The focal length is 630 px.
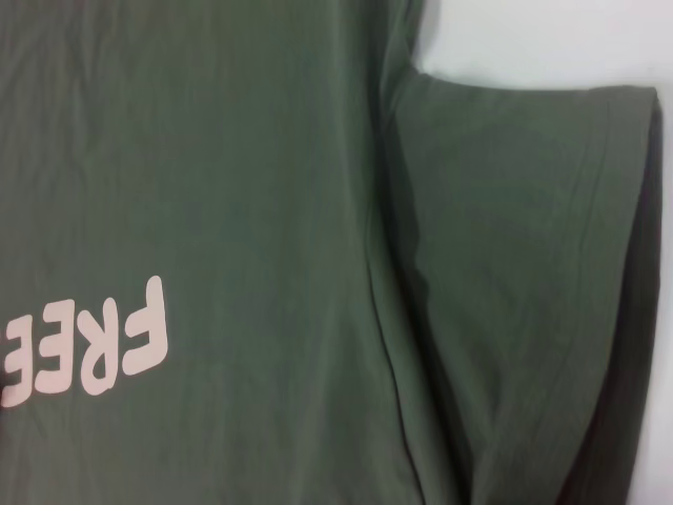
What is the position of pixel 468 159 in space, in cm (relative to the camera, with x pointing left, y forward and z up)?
(-4.7, 23.7, 3.5)

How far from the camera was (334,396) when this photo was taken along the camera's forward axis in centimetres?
25.0

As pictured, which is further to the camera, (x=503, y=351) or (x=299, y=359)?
(x=299, y=359)

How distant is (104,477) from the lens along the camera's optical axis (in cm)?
32.4

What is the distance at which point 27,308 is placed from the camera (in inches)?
15.57

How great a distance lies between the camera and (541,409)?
0.205 meters

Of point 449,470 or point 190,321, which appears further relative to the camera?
point 190,321

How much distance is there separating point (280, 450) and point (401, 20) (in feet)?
0.607

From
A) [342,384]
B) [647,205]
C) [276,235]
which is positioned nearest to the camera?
[647,205]

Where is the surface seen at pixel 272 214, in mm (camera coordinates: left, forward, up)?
(32, 290, 18)

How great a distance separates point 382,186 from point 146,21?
211mm

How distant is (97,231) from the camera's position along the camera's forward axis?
36.8 cm

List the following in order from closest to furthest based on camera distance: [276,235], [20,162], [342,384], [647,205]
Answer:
[647,205]
[342,384]
[276,235]
[20,162]

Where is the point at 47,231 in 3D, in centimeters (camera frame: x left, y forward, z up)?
(18.3, 39.9, 1.4)

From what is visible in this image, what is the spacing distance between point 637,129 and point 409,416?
12.2 centimetres

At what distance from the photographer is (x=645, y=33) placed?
210 mm

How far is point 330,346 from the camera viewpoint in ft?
0.839

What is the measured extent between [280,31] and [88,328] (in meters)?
0.191

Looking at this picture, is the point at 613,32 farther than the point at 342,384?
No

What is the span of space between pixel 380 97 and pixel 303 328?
102 mm

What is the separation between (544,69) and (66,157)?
30.0cm

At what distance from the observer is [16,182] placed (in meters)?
0.433

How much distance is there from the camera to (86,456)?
33.6 centimetres
